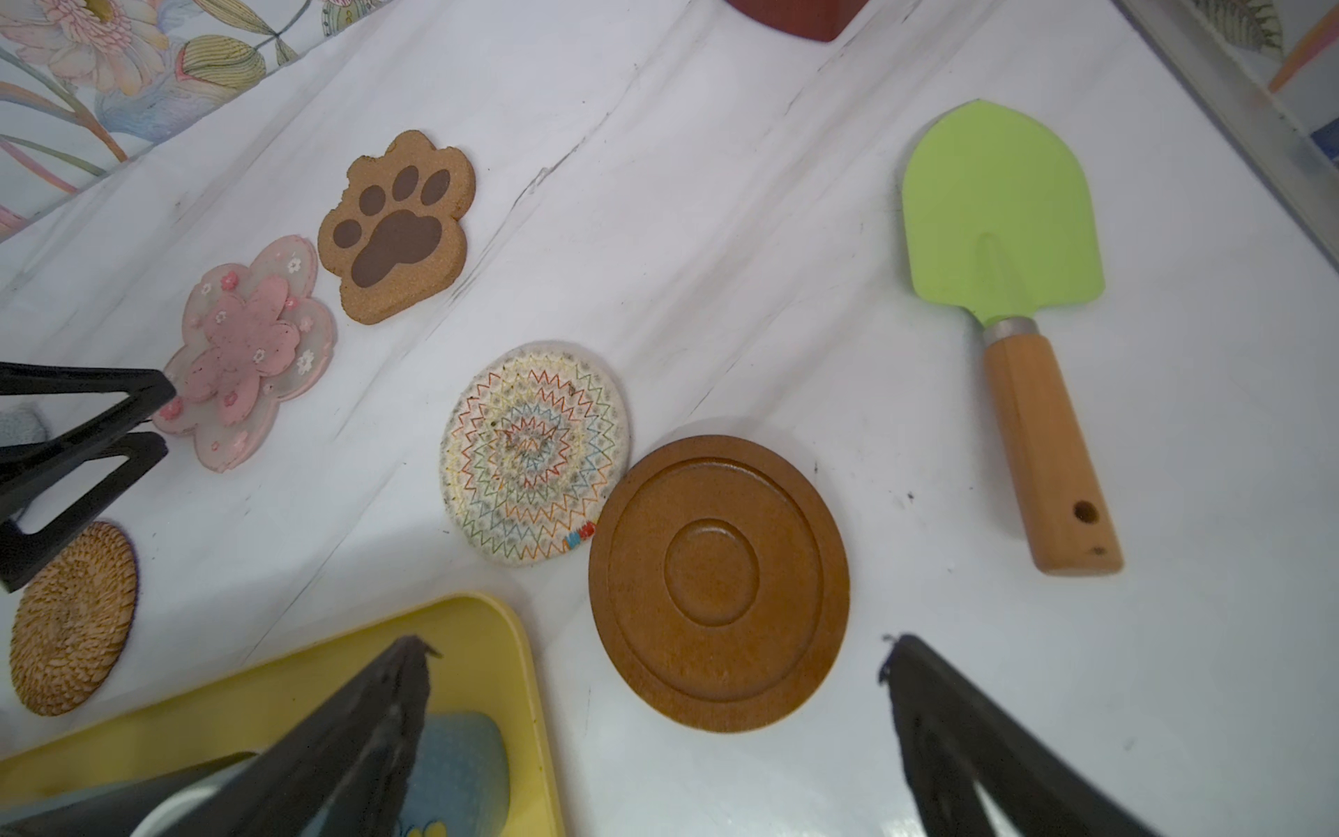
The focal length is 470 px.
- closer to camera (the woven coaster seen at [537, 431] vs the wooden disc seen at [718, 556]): the wooden disc
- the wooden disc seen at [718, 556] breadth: 4 in
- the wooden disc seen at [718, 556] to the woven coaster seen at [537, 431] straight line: 4 in
